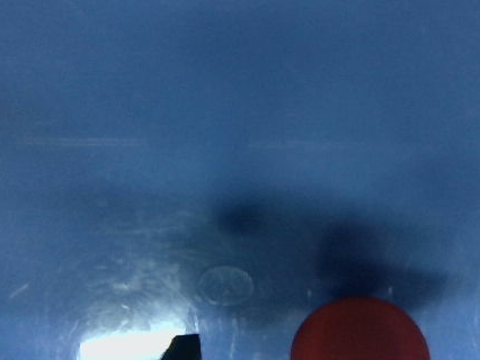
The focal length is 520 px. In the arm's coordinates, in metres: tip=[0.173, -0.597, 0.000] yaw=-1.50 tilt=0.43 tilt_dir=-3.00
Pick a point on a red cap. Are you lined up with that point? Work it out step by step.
Red cap: pixel (360, 352)
Going straight down, the gripper lands at: (354, 321)
Error right in the picture ≈ -0.001 m
Error up in the picture ≈ 0.013 m (measured parallel to the ground, though from here the point appears below the landing spot)
Picture right, in the arm's axes = (cos(yaw), sin(yaw)) = (cos(-1.50), sin(-1.50)) = (0.071, -0.997)
Picture up, in the arm's axes = (-sin(yaw), cos(yaw)) = (0.997, 0.071)
Move = error right * picture right + error up * picture up = -0.001 * (0.071, -0.997) + 0.013 * (0.997, 0.071) = (0.013, 0.002) m
Target = tip + move = (0.173, -0.597) + (0.013, 0.002) = (0.186, -0.595) m
Distance to move = sqrt(0.013^2 + 0.002^2) = 0.013 m
Lined up (within 0.02 m)? 0.013 < 0.02, so yes
